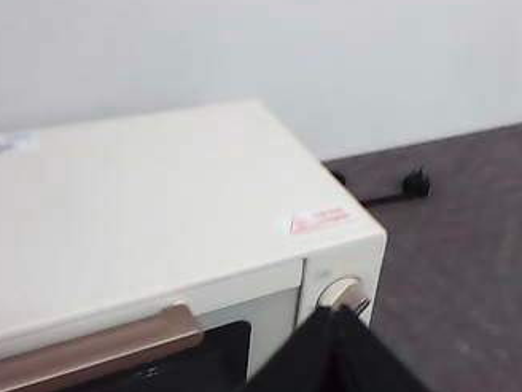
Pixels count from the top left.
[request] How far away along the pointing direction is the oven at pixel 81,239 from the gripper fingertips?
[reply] 29.7 centimeters
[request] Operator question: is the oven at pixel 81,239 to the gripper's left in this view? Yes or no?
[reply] Yes
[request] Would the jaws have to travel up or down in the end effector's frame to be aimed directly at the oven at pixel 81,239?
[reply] Down
